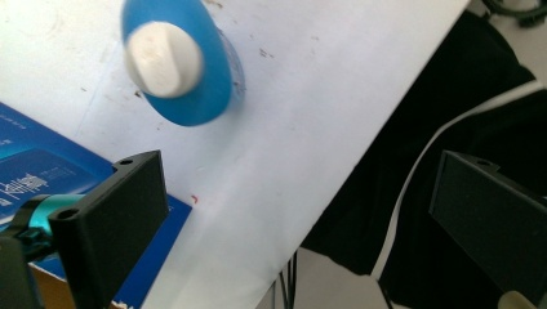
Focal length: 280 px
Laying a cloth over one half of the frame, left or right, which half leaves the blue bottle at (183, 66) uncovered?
Right.
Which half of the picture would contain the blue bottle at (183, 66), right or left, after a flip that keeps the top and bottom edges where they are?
Right.
